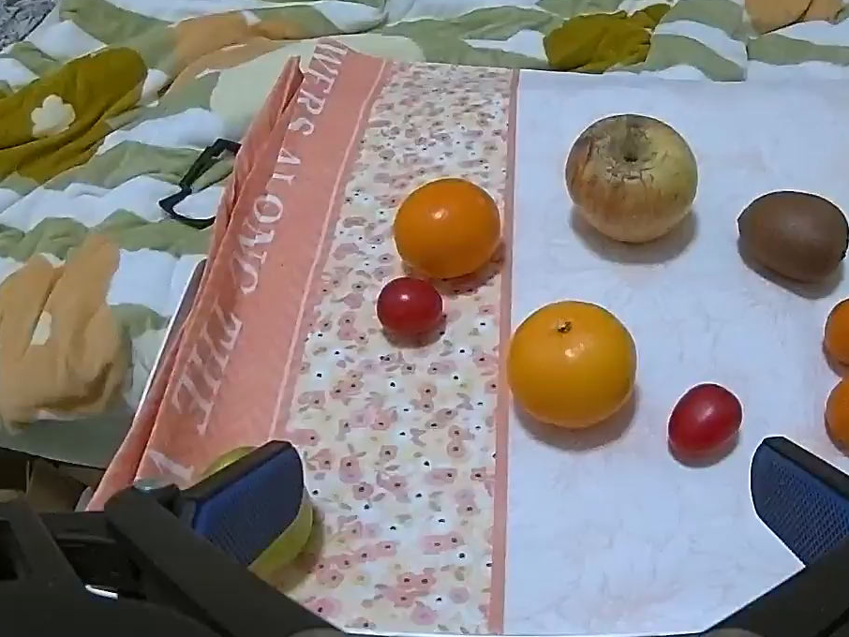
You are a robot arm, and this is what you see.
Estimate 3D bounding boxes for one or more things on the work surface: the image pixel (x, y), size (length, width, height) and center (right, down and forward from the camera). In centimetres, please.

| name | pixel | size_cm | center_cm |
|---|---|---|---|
| orange fruit | [571, 364] | [5.4, 4.6, 4.6] | [6.5, 2.8, 30.8] |
| red cherry tomato | [707, 416] | [3.0, 2.6, 2.3] | [12.4, 4.9, 29.4] |
| red cherry tomato | [406, 305] | [3.0, 2.3, 2.4] | [-0.7, -0.2, 36.2] |
| brown kiwi | [799, 236] | [6.0, 4.2, 3.8] | [20.0, -4.1, 34.5] |
| orange fruit | [450, 228] | [5.4, 4.1, 4.2] | [1.4, -4.4, 38.1] |

